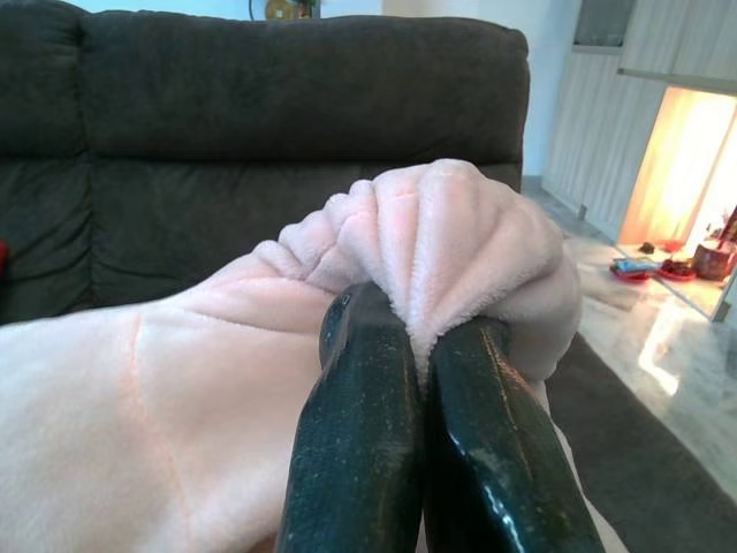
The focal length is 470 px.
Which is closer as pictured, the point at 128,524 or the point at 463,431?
the point at 463,431

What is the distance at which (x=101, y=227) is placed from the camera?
0.729m

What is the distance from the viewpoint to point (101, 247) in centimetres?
73.1

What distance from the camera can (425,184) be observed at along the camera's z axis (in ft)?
0.320

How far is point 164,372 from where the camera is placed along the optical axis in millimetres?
99

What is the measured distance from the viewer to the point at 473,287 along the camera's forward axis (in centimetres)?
8.0

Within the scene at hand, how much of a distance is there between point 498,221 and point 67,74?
2.643ft

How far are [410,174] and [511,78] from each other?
2.409ft

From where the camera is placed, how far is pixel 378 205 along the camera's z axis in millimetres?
102

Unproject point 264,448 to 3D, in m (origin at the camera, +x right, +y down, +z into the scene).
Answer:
(-0.021, 0.035, 0.092)

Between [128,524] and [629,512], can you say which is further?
[629,512]

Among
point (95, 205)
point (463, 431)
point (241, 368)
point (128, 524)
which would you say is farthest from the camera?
point (95, 205)

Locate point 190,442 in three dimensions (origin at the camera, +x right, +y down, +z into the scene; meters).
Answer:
(-0.036, 0.034, 0.091)

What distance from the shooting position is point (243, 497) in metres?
0.083

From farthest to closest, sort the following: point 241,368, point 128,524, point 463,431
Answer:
point 241,368
point 128,524
point 463,431

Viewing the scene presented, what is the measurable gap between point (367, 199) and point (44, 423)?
0.254 feet

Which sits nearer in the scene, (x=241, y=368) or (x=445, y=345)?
(x=445, y=345)

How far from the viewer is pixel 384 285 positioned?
0.083m

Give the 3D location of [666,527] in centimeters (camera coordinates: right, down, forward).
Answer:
(25.4, 22.1, 39.8)

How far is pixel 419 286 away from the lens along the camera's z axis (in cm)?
7.8

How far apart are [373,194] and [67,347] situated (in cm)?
7.6

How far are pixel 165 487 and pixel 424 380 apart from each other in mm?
53

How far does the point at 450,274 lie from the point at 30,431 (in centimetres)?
8.2
